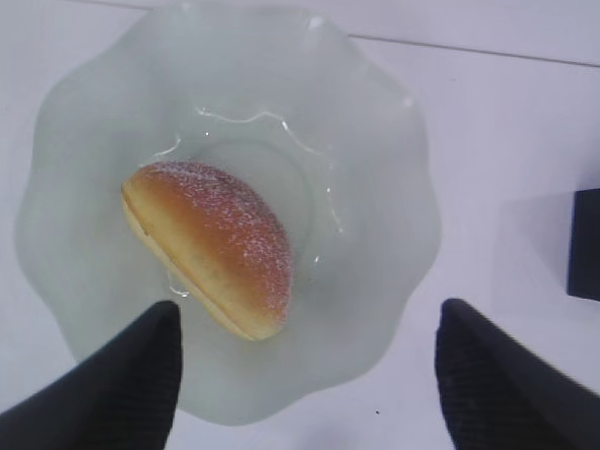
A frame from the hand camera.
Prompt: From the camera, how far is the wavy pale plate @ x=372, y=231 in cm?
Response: 30.3 cm

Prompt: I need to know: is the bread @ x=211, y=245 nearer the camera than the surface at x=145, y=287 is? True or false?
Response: true

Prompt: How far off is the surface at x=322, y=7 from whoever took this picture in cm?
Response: 31.8 cm

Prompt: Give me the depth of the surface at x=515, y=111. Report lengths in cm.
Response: 33.5 cm

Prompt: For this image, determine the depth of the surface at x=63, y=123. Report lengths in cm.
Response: 25.0 cm

